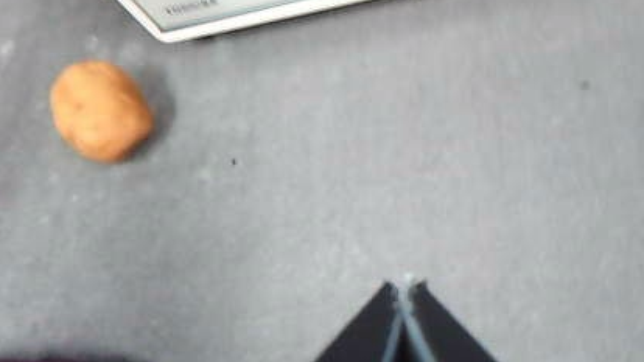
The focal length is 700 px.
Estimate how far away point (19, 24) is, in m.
0.637
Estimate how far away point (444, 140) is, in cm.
45.8
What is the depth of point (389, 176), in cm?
45.7
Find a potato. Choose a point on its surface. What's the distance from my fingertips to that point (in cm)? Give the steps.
Where the fingertips would meet: pixel (408, 297), depth ≈ 13.4 cm
Potato: pixel (101, 114), depth ≈ 48.5 cm
Ahead = object depth − fingertip depth = 48.5 − 13.4 = 35.1 cm
Right of the fingertips ≈ -21.2 cm
Down from the fingertips ≈ -5.9 cm
Straight-line distance = √(ahead² + right² + down²) = √(35.1² + (-21.2)² + (-5.9)²) = 41.4 cm
